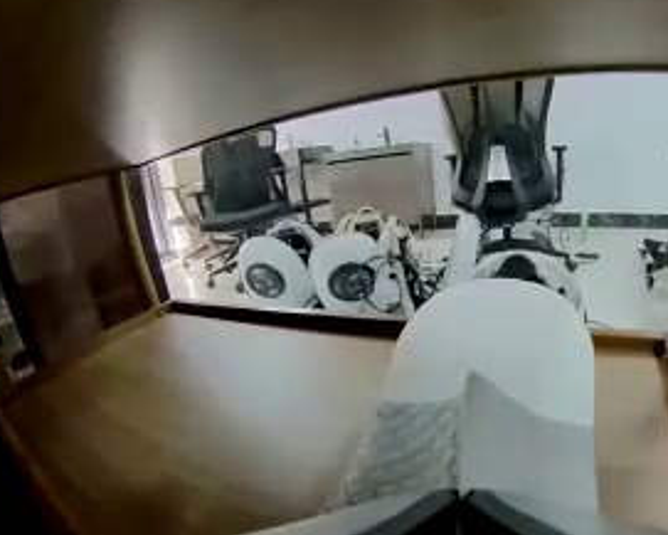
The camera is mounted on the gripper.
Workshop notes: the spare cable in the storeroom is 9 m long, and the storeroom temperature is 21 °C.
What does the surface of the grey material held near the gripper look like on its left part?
It has a bumpy, woven-looking texture.
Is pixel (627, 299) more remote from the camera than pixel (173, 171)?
no
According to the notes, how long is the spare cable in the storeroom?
9 m
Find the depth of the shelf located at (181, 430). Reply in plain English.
Around 11.4 inches.
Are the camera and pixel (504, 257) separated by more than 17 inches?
yes
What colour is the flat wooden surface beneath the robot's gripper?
It is light brown.
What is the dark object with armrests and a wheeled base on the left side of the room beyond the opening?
It is an office chair.
